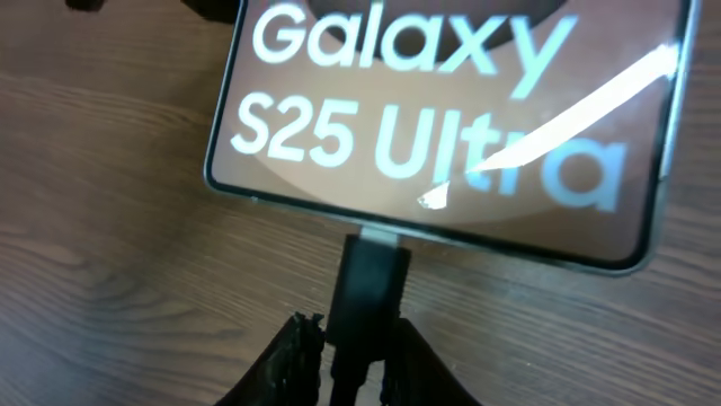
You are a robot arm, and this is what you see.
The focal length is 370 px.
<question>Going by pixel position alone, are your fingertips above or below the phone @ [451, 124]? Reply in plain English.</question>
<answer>In the image, the fingertips are below the phone @ [451, 124].</answer>
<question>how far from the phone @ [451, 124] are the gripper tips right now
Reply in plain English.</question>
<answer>Right now, the phone @ [451, 124] is 2.4 inches from the gripper tips.</answer>
